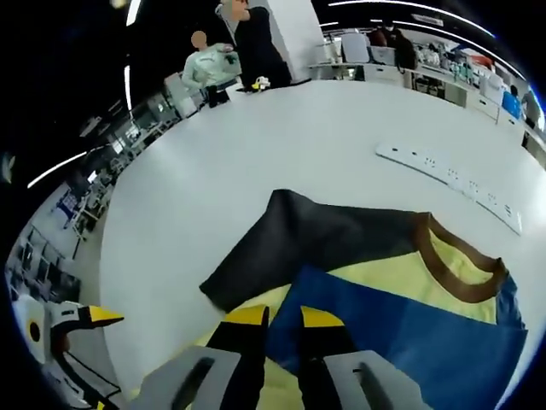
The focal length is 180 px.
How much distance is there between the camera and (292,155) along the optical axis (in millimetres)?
291

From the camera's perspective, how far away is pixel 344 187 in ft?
0.71

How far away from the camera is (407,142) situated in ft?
0.78

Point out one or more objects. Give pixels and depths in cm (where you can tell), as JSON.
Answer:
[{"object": "white power strip", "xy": [452, 175]}, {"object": "dark sleeve", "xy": [316, 240], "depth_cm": 17.5}, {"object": "blue sleeve", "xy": [384, 316], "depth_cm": 10.7}]

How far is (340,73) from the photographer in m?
1.95

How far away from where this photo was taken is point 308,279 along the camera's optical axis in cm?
14.9

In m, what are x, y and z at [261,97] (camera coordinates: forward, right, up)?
(0.685, -0.082, 0.564)

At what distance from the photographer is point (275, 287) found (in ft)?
0.51

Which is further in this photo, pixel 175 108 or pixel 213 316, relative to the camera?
pixel 175 108

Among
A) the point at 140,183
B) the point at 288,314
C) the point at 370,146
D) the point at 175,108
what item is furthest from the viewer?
the point at 175,108

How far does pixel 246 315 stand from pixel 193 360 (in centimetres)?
5.1

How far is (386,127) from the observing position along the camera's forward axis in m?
0.28

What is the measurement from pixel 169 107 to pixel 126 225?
5.06 meters

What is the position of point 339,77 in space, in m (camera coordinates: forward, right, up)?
(2.032, 0.926, 2.230)

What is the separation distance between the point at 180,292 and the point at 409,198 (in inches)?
11.95

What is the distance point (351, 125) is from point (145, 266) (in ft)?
1.53

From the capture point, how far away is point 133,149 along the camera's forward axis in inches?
130.88
